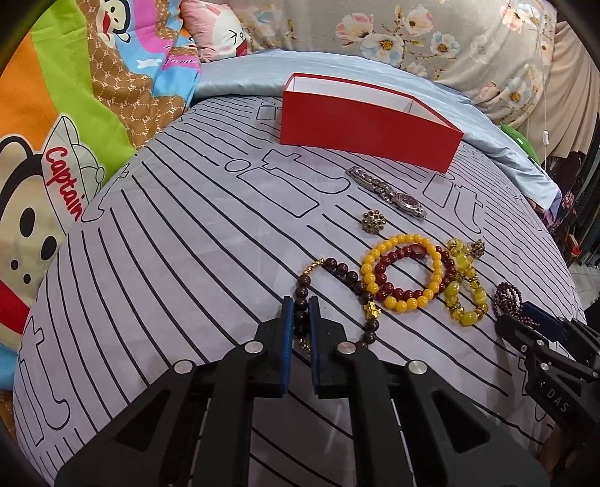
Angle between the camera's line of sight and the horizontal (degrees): 50
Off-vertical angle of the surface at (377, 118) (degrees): 1
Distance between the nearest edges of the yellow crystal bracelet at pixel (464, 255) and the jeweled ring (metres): 0.058
